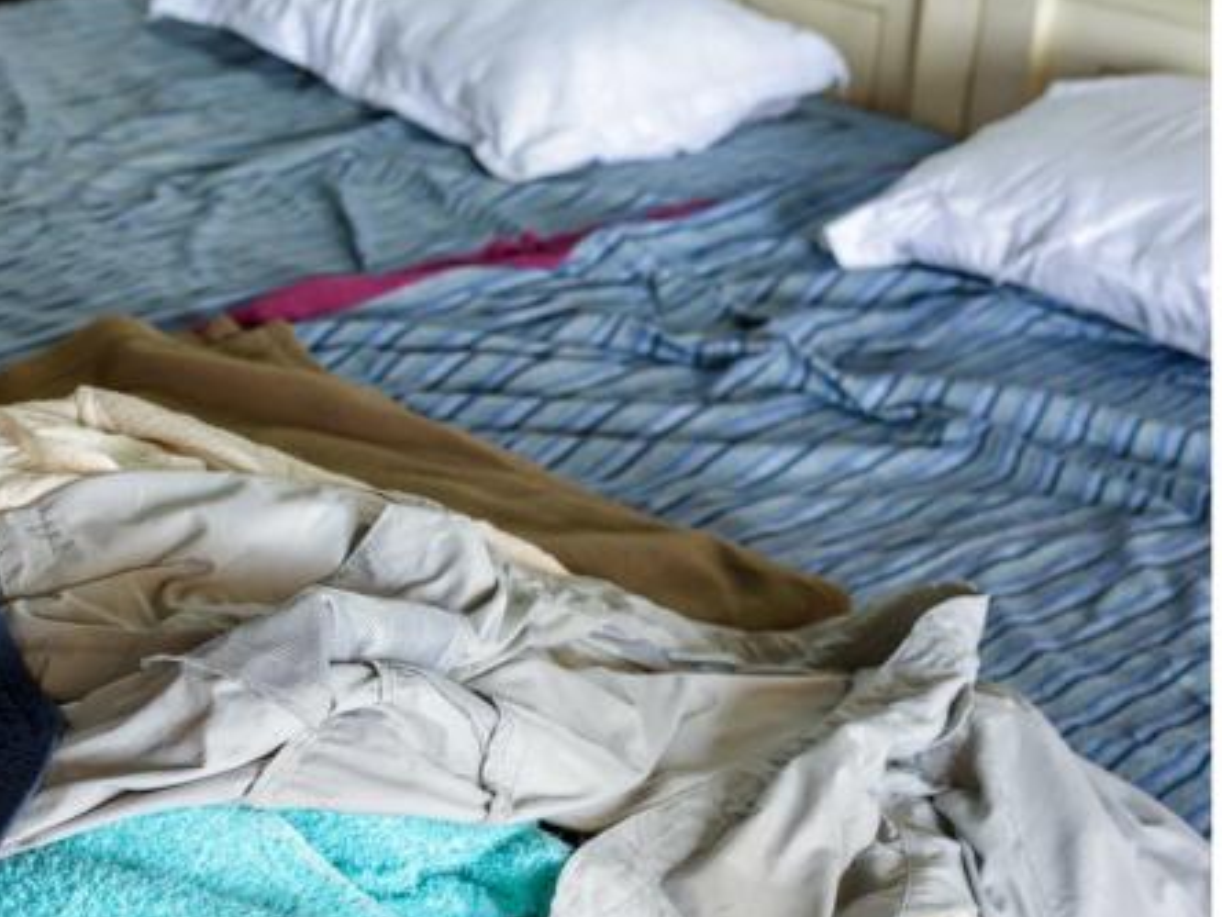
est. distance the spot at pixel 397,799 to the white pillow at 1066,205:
111 centimetres
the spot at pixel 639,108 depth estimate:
322 centimetres
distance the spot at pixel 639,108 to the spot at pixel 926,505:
72 centimetres
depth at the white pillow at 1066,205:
284 centimetres
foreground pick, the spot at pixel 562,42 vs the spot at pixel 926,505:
the spot at pixel 926,505
